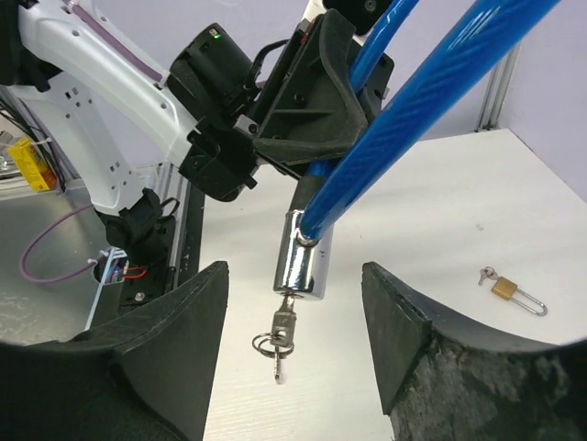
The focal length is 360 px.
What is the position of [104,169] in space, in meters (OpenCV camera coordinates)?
(-0.255, -0.073, 0.472)

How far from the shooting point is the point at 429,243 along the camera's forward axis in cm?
60.8

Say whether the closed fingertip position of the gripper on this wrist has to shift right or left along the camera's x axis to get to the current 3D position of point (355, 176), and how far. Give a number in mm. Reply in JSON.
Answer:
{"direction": "right", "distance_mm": 18}

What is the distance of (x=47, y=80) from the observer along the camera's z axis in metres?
0.378

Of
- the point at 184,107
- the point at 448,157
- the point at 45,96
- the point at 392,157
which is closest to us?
the point at 392,157

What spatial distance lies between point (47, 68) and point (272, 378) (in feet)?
1.459

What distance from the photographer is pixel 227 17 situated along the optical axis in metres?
0.658

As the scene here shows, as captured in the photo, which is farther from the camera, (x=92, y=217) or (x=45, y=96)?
(x=92, y=217)

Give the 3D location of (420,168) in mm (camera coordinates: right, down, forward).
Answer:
(259, -117, 751)

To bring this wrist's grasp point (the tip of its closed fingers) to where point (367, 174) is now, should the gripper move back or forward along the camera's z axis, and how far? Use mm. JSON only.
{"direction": "back", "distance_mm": 47}

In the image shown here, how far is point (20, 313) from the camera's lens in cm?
58.4

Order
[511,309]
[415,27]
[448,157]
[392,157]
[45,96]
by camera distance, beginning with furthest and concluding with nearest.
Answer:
[448,157]
[415,27]
[511,309]
[45,96]
[392,157]

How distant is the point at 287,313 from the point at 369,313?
4.9 cm

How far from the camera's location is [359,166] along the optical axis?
3.99 inches

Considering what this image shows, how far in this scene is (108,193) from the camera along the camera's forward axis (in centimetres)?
49.2

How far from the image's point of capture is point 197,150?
334 millimetres

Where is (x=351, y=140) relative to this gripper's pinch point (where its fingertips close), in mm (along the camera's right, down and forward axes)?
(25, -56, 12)

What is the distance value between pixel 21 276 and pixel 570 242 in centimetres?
95.3

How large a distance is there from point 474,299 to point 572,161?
0.356 meters

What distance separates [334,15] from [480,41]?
0.576 ft

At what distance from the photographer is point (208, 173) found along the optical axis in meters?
0.346

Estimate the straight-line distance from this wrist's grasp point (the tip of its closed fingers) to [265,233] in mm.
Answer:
516

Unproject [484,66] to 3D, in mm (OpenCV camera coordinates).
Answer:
(39, -33, 75)

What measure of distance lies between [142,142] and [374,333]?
2.683 ft

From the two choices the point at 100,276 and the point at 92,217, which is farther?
the point at 92,217

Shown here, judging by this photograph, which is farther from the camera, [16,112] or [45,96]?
[16,112]

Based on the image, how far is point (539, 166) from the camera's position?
718 millimetres
